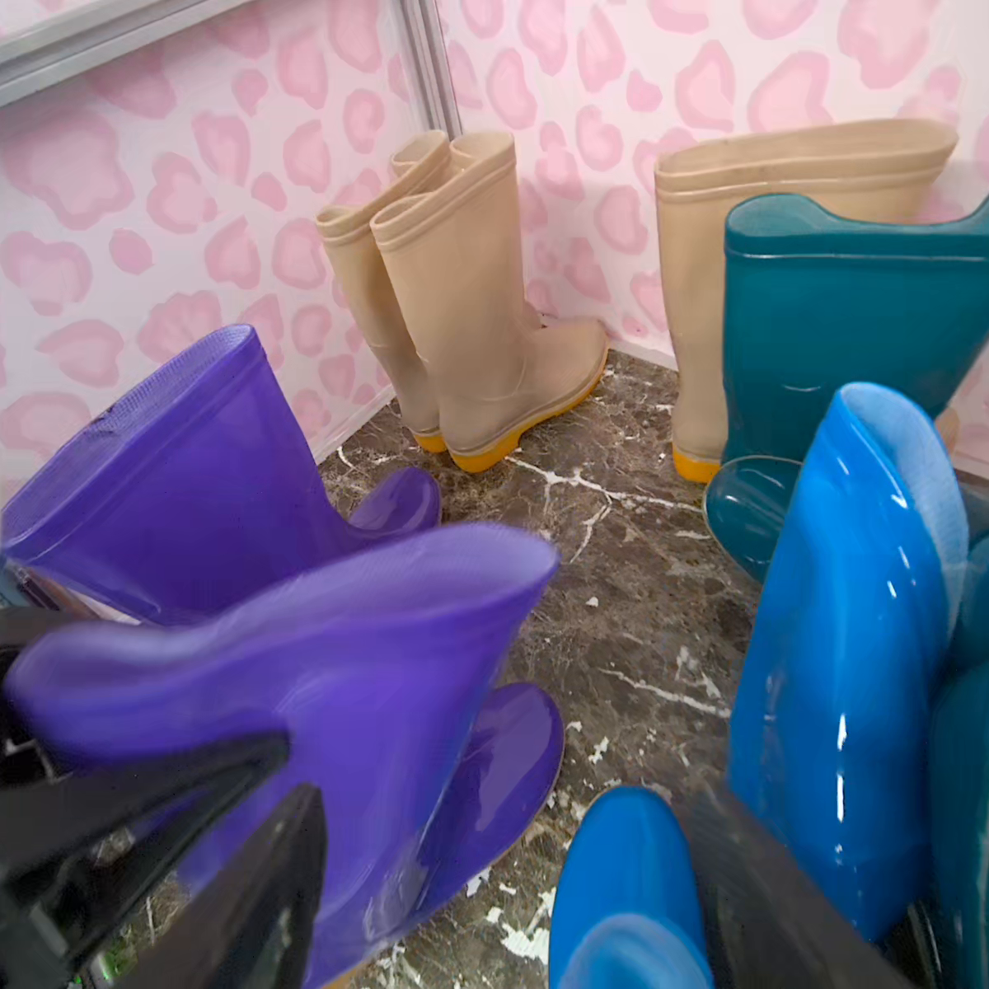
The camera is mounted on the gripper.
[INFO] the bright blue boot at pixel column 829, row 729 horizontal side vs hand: right
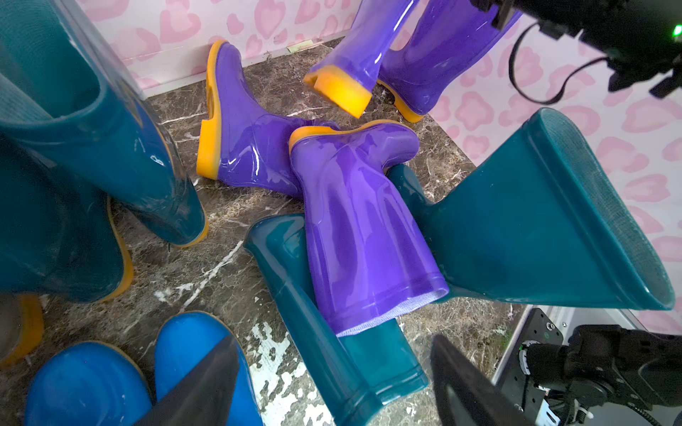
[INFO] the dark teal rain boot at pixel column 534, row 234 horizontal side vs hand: right
